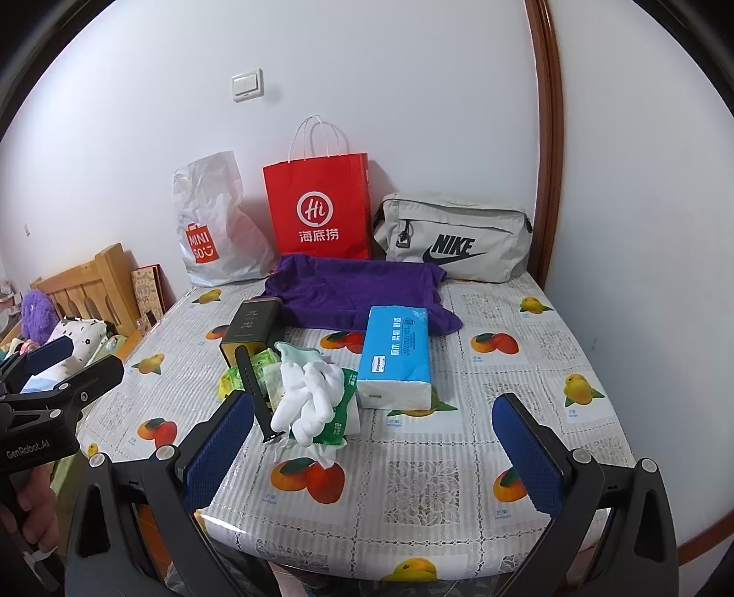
Input: Which of these is closer to the viewer: the dark tin box near (255, 329) or the white MINISO bag near (211, 221)?
Output: The dark tin box
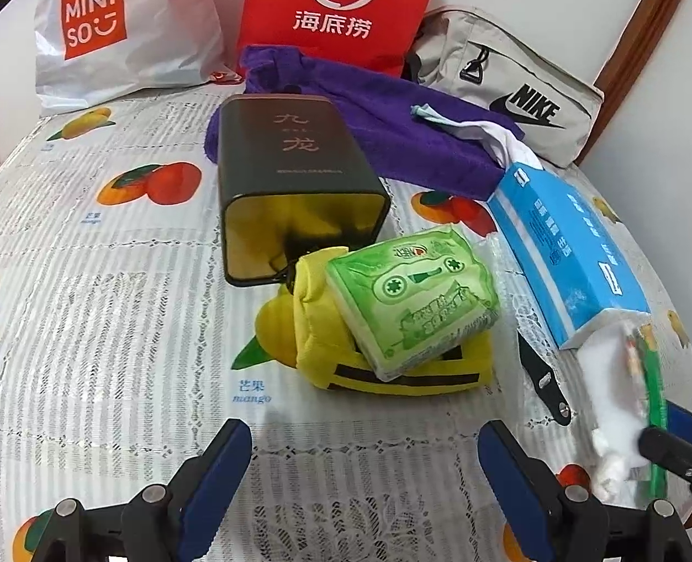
Input: Which of these is closer to the viewer: the surface at (225, 253) or the blue tissue box near (563, 238)?
Output: The surface at (225, 253)
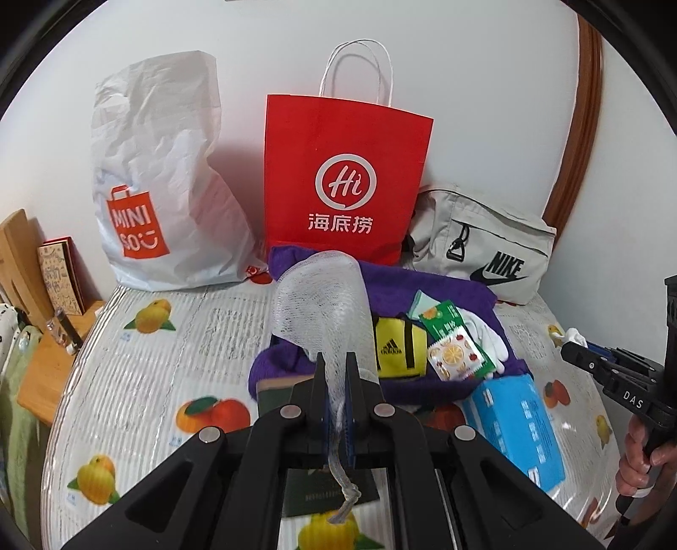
Input: Which of these is closer to the viewer: the white plastic bag near (165, 178) or the surface at (504, 160)?
Output: The white plastic bag near (165, 178)
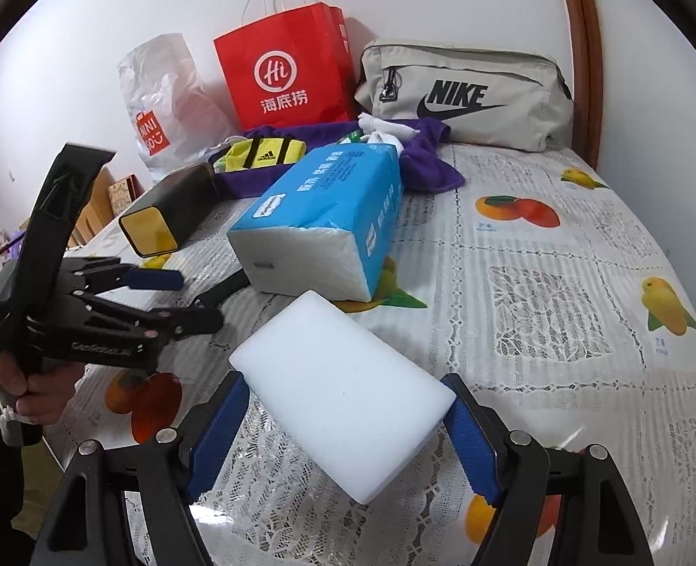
Input: Which of these is closer to the viewer: the surface at (154, 285) or the surface at (436, 100)?
Output: The surface at (154, 285)
